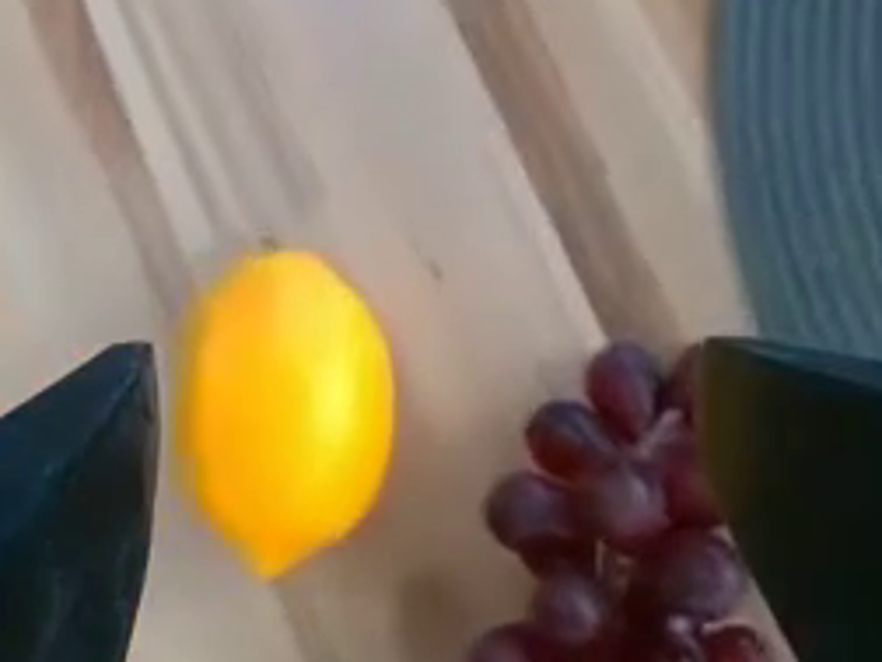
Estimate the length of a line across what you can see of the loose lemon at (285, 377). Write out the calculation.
True span: about 6.9 cm
Opposite edges: (285, 250), (285, 572)
Span in the image = 572 - 250 = 322 px
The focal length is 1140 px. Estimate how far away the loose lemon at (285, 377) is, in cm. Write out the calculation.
Distance from the camera = focal length * true span / span in the image = 1140 * 6.9 / 322 = 24.4 cm
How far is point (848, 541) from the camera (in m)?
0.080
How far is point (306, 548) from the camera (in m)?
0.242
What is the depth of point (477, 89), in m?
0.287
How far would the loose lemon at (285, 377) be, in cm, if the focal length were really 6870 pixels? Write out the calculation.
Distance from the camera = focal length * true span / span in the image = 6870 * 6.9 / 322 = 147.2 cm
